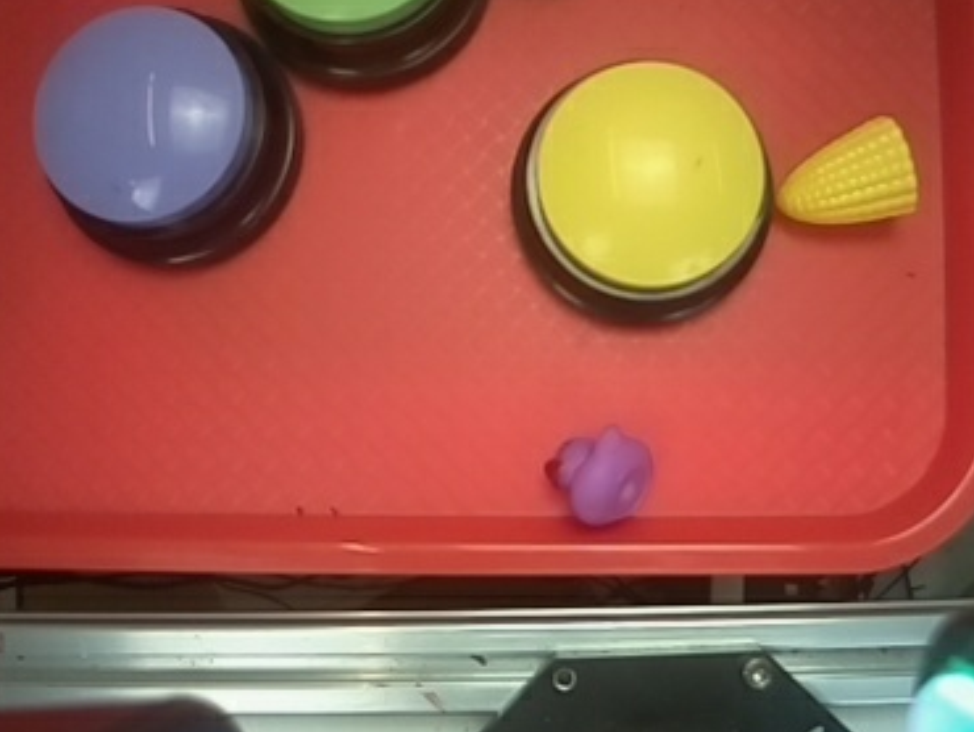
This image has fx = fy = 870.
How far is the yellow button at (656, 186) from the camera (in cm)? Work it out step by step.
Actual size ≈ 7.5 cm
Endpoints: (572, 89), (726, 266)
Apparent size = √((726 - 572)² + (266 - 89)²) = 235 px
Depth = focal length × actual size / apparent size = 870 × 7.5 / 235 = 27.8 cm
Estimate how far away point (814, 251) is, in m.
0.309
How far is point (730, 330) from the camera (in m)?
0.307
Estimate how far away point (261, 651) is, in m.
0.297
